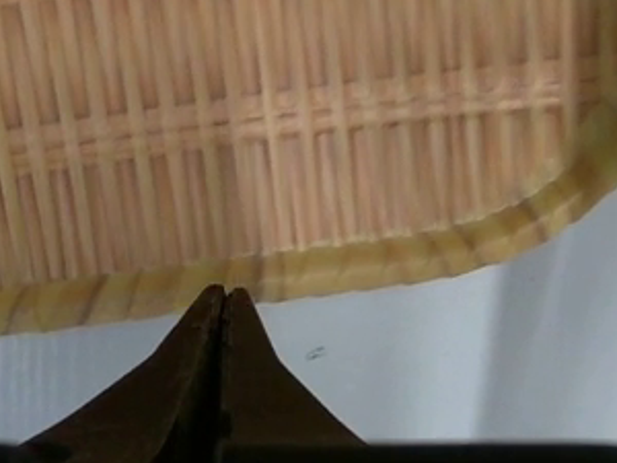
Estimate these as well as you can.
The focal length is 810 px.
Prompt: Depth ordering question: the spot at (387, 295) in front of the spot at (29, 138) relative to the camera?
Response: No

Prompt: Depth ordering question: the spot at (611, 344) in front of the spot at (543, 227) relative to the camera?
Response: No

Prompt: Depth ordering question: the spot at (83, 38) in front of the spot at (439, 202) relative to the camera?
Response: Yes

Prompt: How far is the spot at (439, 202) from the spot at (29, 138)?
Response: 0.085 metres

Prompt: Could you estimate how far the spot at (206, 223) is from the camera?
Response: 0.163 metres

